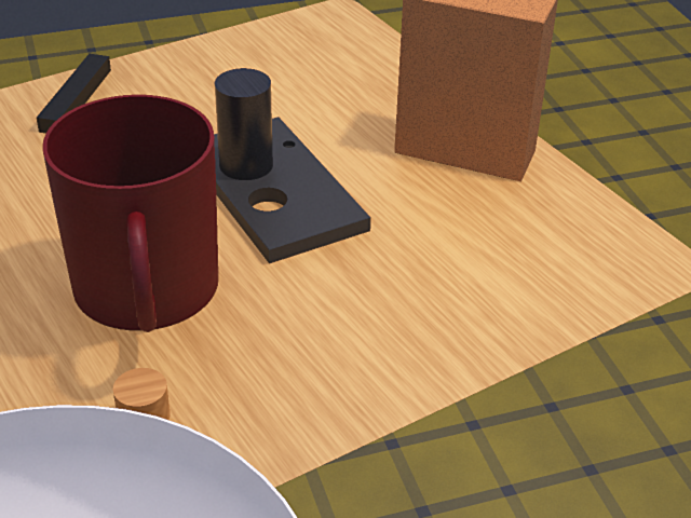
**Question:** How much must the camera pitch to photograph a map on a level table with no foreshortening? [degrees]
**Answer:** 51°

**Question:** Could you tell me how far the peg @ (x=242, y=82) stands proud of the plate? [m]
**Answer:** 0.07 meters

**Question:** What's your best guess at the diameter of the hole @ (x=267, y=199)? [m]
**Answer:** 0.03 meters

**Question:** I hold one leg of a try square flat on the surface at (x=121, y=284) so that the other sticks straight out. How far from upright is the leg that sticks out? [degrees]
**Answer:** 88°

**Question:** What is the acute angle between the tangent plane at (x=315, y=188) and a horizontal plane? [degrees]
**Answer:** 0°

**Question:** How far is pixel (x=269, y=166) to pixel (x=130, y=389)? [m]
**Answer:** 0.23 meters

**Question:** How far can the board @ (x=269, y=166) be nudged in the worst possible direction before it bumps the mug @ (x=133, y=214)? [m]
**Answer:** 0.03 meters

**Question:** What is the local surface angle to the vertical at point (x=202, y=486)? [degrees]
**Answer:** 27°

